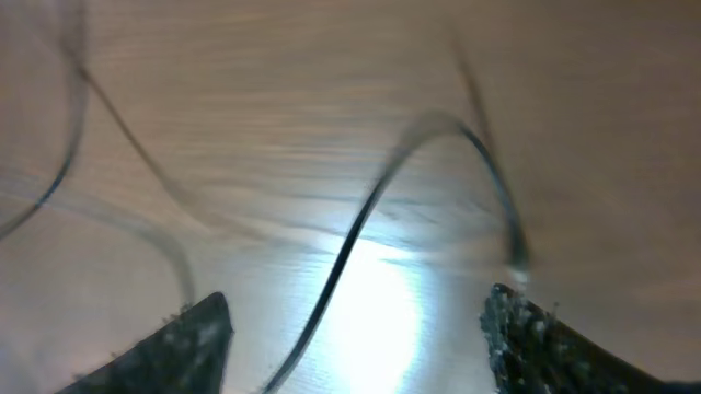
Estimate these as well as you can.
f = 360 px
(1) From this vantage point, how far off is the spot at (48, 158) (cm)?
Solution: 37.0 cm, roughly.
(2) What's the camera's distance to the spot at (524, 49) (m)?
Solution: That's 0.212 m.
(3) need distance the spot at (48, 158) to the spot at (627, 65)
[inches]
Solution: About 19.8 in apart.
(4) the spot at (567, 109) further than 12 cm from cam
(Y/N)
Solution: Y
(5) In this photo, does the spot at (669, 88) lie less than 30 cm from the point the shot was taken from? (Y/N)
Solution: Y
